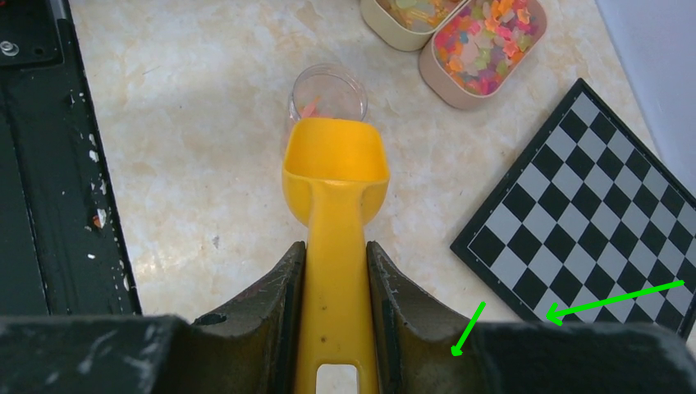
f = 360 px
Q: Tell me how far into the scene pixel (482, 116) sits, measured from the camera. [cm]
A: Looks like 45.6 centimeters.
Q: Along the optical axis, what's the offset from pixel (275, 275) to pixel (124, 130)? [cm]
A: 24.5 centimeters behind.
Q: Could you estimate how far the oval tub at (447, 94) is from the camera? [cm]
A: The camera is 42.7 centimeters from the oval tub at (447, 94).
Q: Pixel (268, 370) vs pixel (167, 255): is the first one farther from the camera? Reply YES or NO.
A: NO
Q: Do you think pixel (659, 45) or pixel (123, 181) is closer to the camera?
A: Pixel (123, 181) is closest.
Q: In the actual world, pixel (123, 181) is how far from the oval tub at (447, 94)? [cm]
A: Estimated: 36.5 centimeters.
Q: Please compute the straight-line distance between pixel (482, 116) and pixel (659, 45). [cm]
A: About 31.1 centimeters.
